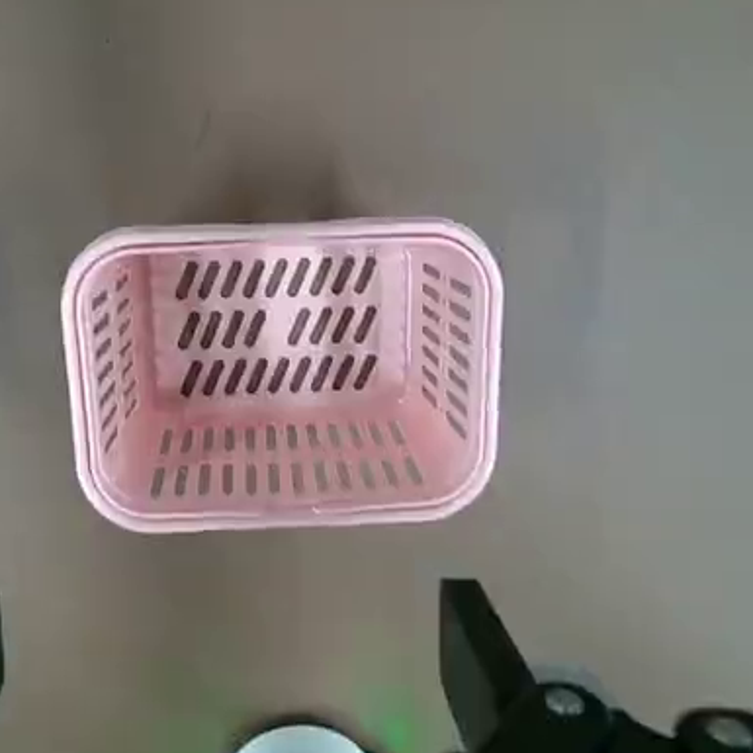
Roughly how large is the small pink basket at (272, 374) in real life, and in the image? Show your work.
Actual size: about 27.1 cm
Edges: (71, 384), (497, 366)
Size in the image = sqrt((497 - 71)^2 + (384 - 366)^2) = 426 px
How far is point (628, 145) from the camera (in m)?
0.594
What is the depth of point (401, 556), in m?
0.677
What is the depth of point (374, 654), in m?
0.700
